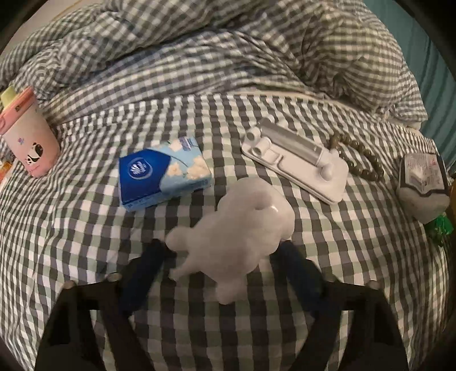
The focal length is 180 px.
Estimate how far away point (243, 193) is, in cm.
9.1
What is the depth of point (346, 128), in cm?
20.0
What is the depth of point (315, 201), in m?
0.136
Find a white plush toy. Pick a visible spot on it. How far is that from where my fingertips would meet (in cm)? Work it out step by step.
Where the fingertips would meet: at (221, 240), depth ≈ 13.1 cm
White plush toy: at (228, 242), depth ≈ 8.6 cm
Ahead = object depth - fingertip depth = 8.6 - 13.1 = -4.5 cm
Right of the fingertips ≈ 0.4 cm
Down from the fingertips ≈ -1.1 cm
Distance = √(ahead² + right² + down²) = √((-4.5)² + 0.4² + (-1.1)²) = 4.6 cm
